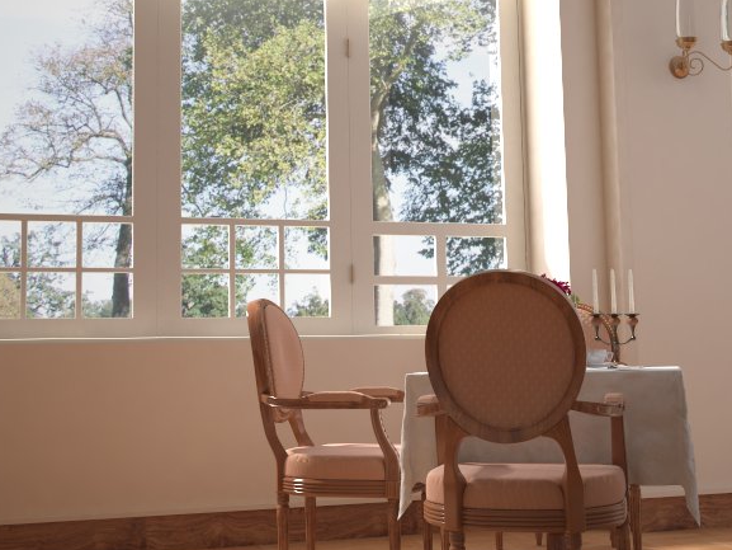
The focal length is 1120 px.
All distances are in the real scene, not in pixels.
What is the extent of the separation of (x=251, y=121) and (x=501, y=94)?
1185mm

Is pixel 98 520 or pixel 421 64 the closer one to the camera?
pixel 98 520

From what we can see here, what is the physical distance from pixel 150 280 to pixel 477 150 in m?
1.59

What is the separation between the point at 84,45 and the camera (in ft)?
14.9

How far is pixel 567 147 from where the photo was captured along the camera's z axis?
483 cm

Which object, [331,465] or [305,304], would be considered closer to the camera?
[331,465]

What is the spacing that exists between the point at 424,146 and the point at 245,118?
818 mm

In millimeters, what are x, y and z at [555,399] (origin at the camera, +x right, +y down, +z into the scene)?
(445, 292, 2672)

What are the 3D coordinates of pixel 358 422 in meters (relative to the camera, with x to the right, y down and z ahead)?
(-0.03, 0.60, 4.64)

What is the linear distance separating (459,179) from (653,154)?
85 centimetres

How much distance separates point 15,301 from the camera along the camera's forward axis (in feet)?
14.4

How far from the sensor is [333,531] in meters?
4.57

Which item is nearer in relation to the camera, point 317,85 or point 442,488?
point 442,488

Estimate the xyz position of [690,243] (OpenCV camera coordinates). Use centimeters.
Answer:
(138, -14, 482)

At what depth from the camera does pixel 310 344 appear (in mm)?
4599

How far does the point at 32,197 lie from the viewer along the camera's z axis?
4.44m

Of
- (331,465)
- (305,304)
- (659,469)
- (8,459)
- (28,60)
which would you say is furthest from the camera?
(305,304)

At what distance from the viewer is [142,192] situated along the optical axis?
4574mm

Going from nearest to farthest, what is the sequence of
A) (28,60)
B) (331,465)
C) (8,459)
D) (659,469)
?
(659,469), (331,465), (8,459), (28,60)

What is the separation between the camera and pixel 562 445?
2660mm

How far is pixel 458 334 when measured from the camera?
2729 millimetres

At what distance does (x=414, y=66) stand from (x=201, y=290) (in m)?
1.39

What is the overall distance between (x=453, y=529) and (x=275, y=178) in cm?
234
